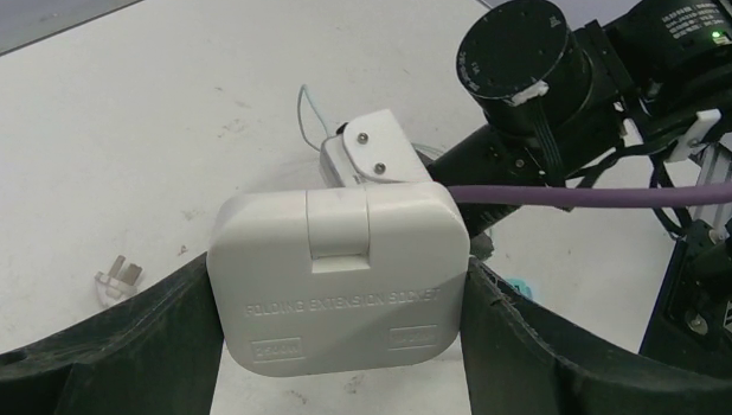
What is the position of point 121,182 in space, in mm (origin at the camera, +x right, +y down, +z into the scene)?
(-231, -24, 479)

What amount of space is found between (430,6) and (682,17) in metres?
0.586

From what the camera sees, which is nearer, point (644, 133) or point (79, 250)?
point (644, 133)

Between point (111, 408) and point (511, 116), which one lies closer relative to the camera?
point (111, 408)

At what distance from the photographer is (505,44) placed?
24.6cm

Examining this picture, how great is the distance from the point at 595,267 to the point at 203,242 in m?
0.447

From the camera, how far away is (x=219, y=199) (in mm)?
501

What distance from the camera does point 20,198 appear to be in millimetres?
441

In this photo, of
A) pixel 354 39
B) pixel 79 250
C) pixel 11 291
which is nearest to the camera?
pixel 11 291

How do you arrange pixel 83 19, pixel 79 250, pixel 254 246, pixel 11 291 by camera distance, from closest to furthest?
pixel 254 246
pixel 11 291
pixel 79 250
pixel 83 19

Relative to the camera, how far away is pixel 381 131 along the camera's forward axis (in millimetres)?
267

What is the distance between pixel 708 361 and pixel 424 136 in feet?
1.371

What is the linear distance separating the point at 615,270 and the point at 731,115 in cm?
39.6

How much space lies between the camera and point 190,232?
1.552 feet

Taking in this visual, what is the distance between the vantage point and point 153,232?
0.462 metres

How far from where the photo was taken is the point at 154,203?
478mm

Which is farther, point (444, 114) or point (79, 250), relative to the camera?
point (444, 114)

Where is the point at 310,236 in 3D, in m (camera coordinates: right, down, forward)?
(-0.013, 0.007, 0.119)

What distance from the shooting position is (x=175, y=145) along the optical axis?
1.705 ft

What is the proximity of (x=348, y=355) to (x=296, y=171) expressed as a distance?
0.426 m

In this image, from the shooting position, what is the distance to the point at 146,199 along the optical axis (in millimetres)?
477

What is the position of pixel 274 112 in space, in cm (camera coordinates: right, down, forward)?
(-10.5, -10.9, 58.4)

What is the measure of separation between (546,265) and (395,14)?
0.426 m
